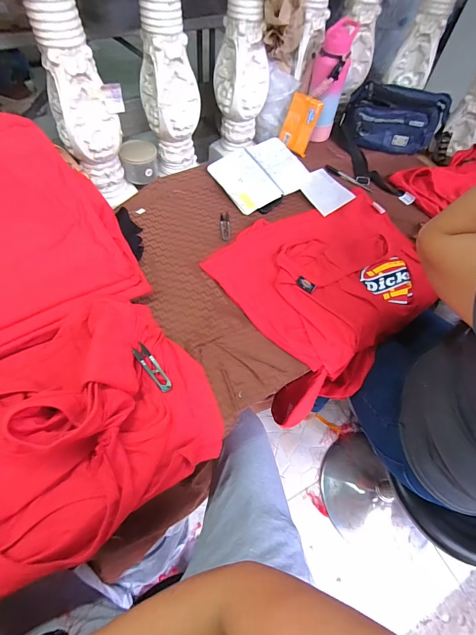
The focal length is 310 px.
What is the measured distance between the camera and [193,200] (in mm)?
805

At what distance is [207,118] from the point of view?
1.349 meters

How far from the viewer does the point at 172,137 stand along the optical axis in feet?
2.520

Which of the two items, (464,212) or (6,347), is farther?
(6,347)

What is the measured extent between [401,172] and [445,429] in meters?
0.696

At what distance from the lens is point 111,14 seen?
0.878 meters

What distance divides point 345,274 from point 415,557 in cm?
91.8

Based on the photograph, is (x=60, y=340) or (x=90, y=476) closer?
(x=90, y=476)

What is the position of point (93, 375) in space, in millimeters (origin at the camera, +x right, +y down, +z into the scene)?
(-206, 82, 441)

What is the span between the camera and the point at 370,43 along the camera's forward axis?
87.6 centimetres

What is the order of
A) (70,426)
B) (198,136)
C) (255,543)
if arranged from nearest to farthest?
(70,426)
(255,543)
(198,136)

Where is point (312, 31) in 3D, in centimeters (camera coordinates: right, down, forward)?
(19.1, -73.8, 79.9)

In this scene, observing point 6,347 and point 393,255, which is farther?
point 393,255

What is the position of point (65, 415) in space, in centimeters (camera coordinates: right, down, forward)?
(-23.3, 13.2, 41.7)

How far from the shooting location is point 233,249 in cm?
71.8

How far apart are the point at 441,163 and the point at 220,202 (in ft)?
2.245

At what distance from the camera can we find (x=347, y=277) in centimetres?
70.0

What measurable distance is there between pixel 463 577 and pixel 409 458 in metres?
0.733

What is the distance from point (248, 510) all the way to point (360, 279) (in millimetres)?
522

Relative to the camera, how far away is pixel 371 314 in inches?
25.38

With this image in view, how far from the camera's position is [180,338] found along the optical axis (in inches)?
23.30

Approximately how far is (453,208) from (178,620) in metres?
0.610

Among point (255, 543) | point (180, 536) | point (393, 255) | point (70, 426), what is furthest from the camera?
point (180, 536)
